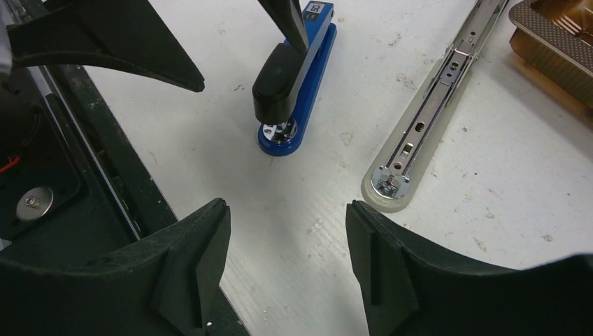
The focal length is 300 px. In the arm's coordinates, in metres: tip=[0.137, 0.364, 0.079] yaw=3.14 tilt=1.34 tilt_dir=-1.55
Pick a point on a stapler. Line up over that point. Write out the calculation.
Stapler: pixel (287, 83)
Spot straight below the gripper: (302, 241)
Error right in the picture: about -0.003 m
Error up in the picture: about 0.093 m
Picture right, in the arm's axes = (cos(yaw), sin(yaw)) = (cos(3.14), sin(3.14)) = (-1.000, 0.002)
Picture up, in the arm's axes = (-sin(yaw), cos(yaw)) = (-0.002, -1.000)
Move = error right * picture right + error up * picture up = -0.003 * (-1.000, 0.002) + 0.093 * (-0.002, -1.000) = (0.003, -0.093) m
New position = tip + move = (0.137, 0.364) + (0.003, -0.093) = (0.140, 0.271) m
Distance to move = sqrt(0.003^2 + (-0.093)^2) = 0.093 m
Already lined up (within 0.02 m)? 0.093 >= 0.02, so no
